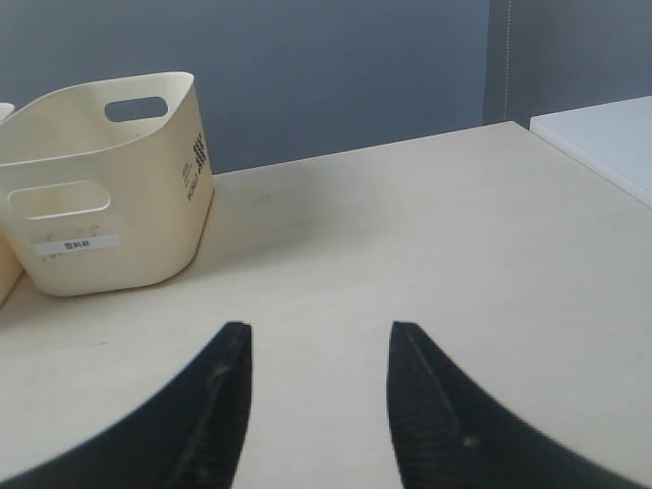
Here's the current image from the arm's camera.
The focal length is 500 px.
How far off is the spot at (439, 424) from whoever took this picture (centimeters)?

Close to 7.9 cm.

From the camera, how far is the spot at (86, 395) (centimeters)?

The camera is 36.9 cm from the spot at (86, 395).

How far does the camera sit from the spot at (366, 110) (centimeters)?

Depth: 96.7 cm.

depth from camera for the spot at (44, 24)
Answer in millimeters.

It's about 831 mm away.

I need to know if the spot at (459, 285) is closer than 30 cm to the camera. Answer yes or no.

no

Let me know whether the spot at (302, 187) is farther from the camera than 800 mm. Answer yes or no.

no

